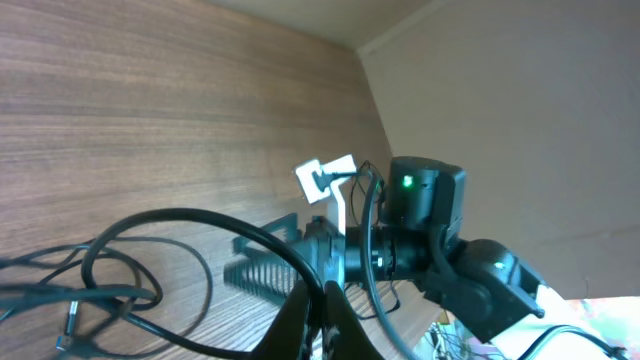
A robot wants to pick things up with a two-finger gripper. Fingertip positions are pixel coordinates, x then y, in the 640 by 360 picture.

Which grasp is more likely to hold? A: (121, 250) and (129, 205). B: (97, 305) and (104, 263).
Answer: A

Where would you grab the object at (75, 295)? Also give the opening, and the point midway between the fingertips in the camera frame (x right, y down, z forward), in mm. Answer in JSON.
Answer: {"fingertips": [[135, 242], [138, 214]], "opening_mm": 27, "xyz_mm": [-175, 45, 307]}

